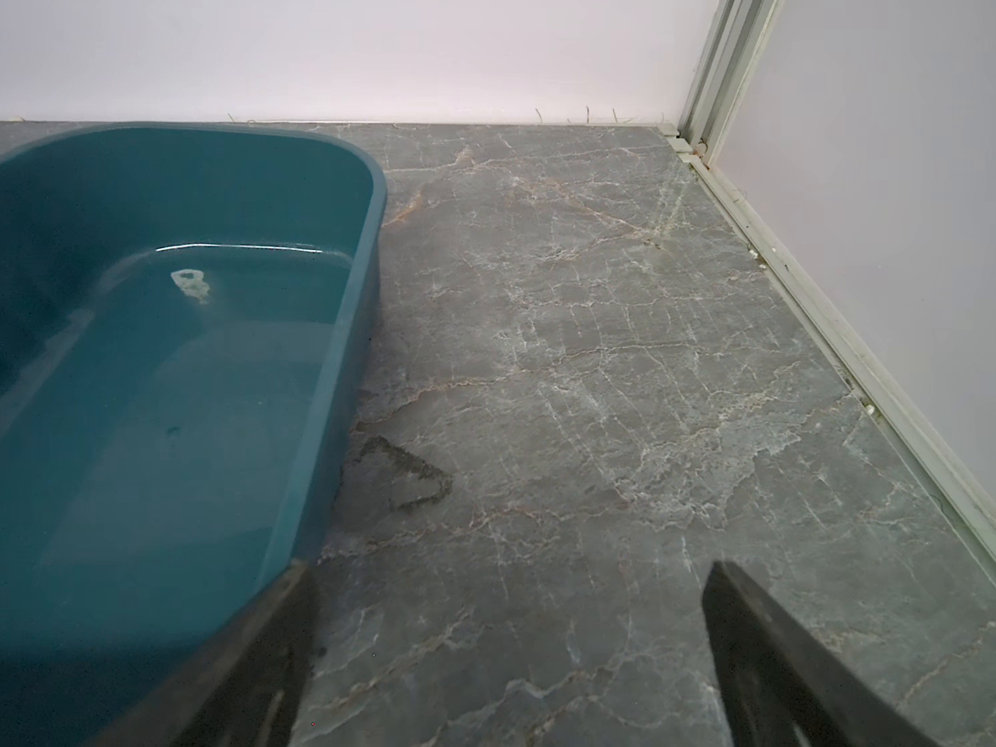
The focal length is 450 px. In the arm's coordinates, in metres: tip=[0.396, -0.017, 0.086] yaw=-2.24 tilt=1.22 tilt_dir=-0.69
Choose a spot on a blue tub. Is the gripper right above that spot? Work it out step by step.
Blue tub: pixel (374, 223)
Where the gripper would land: (493, 660)
Error right in the picture ~ -0.051 m
Error up in the picture ~ 0.126 m
Picture right, in the arm's axes = (cos(yaw), sin(yaw)) = (cos(-2.24), sin(-2.24)) = (-0.620, -0.784)
Picture up, in the arm's axes = (-sin(yaw), cos(yaw)) = (0.784, -0.620)
Move = error right * picture right + error up * picture up = -0.051 * (-0.620, -0.784) + 0.126 * (0.784, -0.620) = (0.130, -0.038) m
Target = tip + move = (0.396, -0.017) + (0.130, -0.038) = (0.526, -0.055) m
Length of the move = sqrt(0.130**2 + (-0.038)**2) = 0.135 m
Lined up (within 0.02 m)? 0.135 >= 0.02, so no
